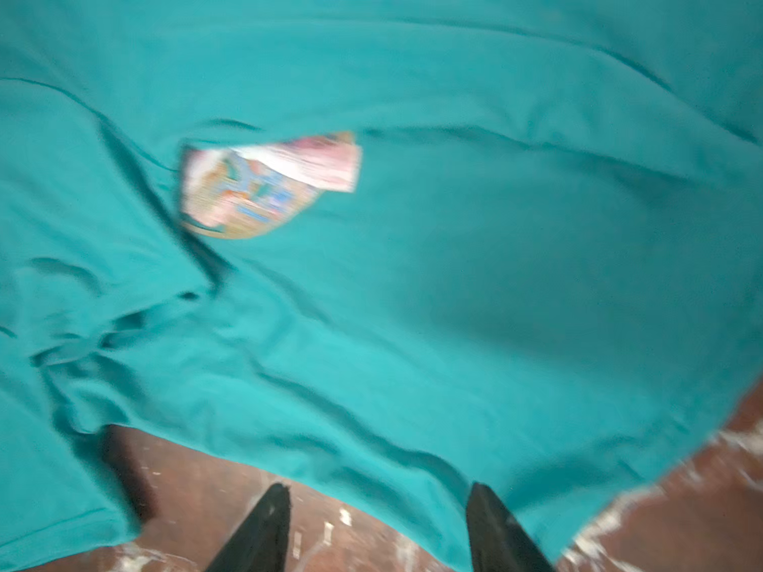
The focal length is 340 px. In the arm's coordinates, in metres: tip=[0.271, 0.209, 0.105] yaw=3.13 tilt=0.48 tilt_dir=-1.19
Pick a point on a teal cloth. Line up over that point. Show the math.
Teal cloth: at (516, 320)
Going straight down, the gripper lands at: (407, 397)
Gap right in the image ≈ 0.057 m
Gap up in the image ≈ 0.041 m
Image right, in the arm's axes = (cos(yaw), sin(yaw)) = (cos(3.13), sin(3.13)) = (-1.000, 0.012)
Image up, in the arm's axes = (-sin(yaw), cos(yaw)) = (-0.012, -1.000)
Move = gap right × image right + gap up × image up = 0.057 × (-1.000, 0.012) + 0.041 × (-0.012, -1.000) = (-0.057, -0.040) m
Target = tip + move = (0.271, 0.209) + (-0.057, -0.040) = (0.214, 0.169) m
Distance to move = √((-0.057)² + (-0.040)²) = 0.070 m
Lined up to begin with (within 0.02 m)? 0.070 ≥ 0.02, so no
